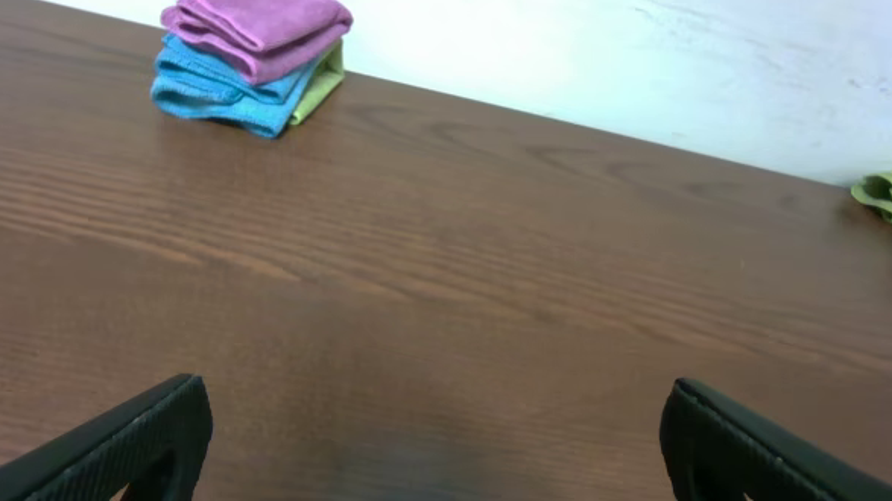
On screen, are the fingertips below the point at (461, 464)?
No.
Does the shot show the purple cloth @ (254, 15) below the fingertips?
No.
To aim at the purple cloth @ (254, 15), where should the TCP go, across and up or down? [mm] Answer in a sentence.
The offset is 148 mm left and 52 mm up.
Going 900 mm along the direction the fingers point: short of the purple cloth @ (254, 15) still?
no
